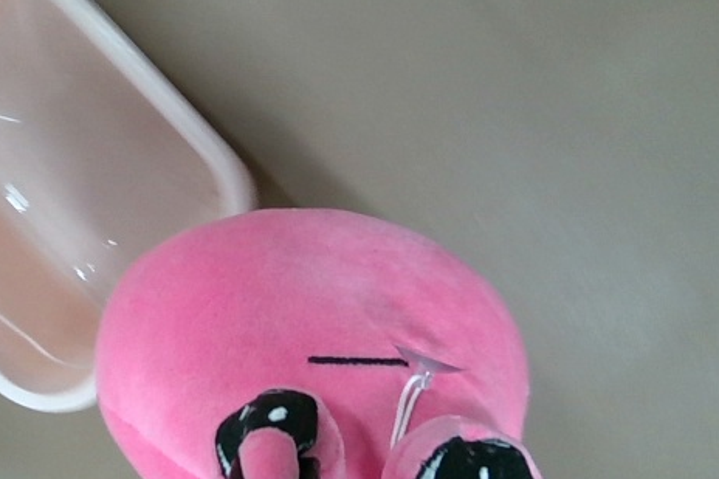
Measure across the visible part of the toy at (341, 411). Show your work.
Actual span ≈ 15.4 cm
Edge pixels: (116, 440), (527, 388)
Apparent span = √((527 − 116)² + (440 − 388)²) = 414 px
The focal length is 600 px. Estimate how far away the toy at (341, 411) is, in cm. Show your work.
Distance from the camera = focal length × actual span ÷ apparent span = 600 × 15.4 ÷ 414 = 22.3 cm
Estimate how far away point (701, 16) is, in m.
0.442
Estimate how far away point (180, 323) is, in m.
0.218
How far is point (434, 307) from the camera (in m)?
0.216
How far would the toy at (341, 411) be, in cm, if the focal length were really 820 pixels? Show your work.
Distance from the camera = focal length × actual span ÷ apparent span = 820 × 15.4 ÷ 414 = 30.5 cm
